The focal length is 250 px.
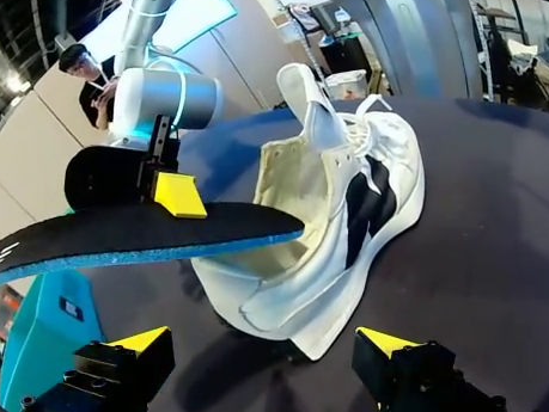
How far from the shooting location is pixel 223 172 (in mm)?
507

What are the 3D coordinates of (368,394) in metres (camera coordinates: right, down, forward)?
(0.071, 0.133, 0.135)

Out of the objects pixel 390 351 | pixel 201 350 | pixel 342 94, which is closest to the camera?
pixel 390 351

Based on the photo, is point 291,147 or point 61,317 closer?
point 291,147

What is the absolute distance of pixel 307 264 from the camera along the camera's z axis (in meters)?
0.148

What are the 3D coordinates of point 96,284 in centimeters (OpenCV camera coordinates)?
(-43.5, 18.0, 48.2)

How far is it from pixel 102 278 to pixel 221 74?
7.529 ft

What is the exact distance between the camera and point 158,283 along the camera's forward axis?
1.157 ft

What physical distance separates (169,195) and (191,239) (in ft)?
0.192

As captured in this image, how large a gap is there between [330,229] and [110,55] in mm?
2118

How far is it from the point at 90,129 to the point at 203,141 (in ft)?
5.314

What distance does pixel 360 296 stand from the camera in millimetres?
197

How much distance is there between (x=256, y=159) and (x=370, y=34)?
0.567 m

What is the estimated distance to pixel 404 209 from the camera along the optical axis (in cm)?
20.7

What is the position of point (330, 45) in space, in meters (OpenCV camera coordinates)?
(0.569, -1.624, 2.129)

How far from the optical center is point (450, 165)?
0.243 m

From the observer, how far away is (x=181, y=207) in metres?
0.142

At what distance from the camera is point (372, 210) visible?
184 millimetres

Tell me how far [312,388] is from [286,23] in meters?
3.289

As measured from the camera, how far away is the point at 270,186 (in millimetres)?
207

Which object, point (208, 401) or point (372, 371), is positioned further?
point (208, 401)

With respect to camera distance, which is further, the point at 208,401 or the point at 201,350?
the point at 201,350

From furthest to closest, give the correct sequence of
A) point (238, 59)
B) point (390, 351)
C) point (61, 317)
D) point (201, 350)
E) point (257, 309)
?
point (238, 59), point (61, 317), point (201, 350), point (257, 309), point (390, 351)
